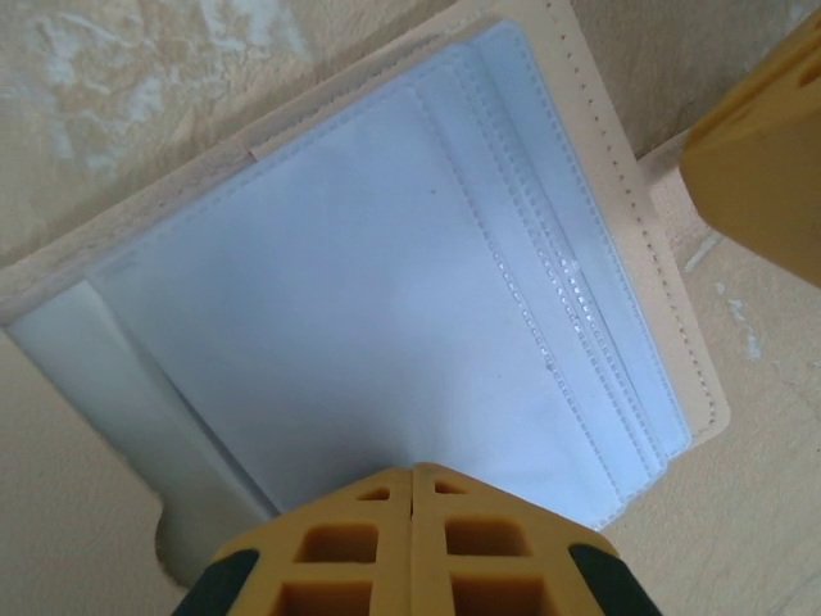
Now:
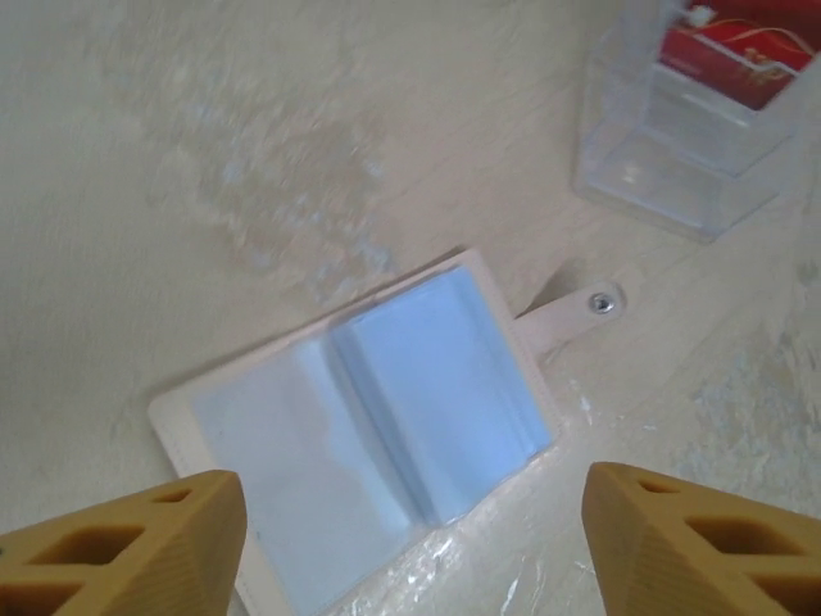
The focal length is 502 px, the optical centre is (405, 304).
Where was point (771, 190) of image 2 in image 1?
out of view
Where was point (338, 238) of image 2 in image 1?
out of view
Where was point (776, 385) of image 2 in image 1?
out of view
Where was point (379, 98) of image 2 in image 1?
out of view
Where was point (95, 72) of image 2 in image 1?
out of view
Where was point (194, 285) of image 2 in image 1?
out of view
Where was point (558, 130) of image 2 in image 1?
out of view
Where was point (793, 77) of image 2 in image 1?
out of view
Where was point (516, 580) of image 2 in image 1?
out of view
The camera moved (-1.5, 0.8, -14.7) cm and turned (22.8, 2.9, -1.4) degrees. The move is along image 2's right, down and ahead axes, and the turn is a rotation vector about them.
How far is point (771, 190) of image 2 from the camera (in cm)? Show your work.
In image 1: out of view, so can't triangulate
Estimated depth ≈ 31.6 cm
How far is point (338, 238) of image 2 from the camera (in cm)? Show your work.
In image 1: out of view, so can't triangulate
Estimated depth ≈ 22.9 cm
